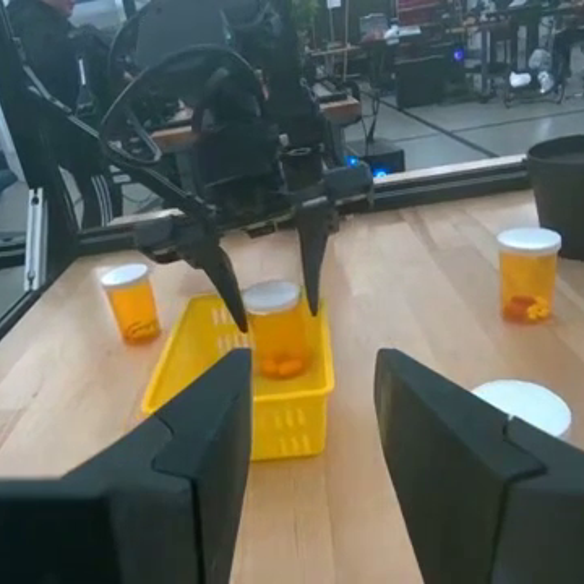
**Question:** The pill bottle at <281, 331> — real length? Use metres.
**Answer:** 0.075

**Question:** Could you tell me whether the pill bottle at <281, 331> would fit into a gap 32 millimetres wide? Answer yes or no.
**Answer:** no

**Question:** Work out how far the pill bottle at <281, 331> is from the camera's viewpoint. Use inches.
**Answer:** 15.3

